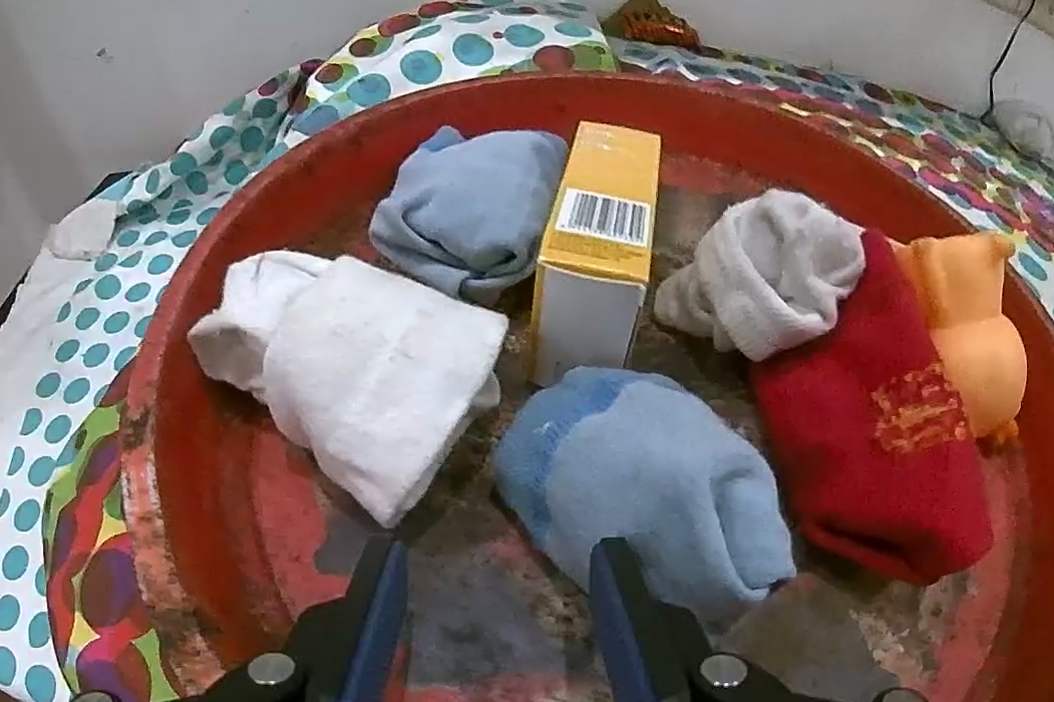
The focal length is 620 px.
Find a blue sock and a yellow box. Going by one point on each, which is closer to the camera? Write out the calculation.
Blue sock: pixel (614, 452), depth ~ 13.1 cm
Yellow box: pixel (592, 280), depth ~ 15.5 cm
Depths: 13.1 < 15.5
Answer: blue sock
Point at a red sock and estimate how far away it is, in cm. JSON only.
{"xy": [869, 443], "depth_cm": 13.8}
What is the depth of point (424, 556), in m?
0.16
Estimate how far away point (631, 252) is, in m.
0.16
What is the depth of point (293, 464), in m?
0.17
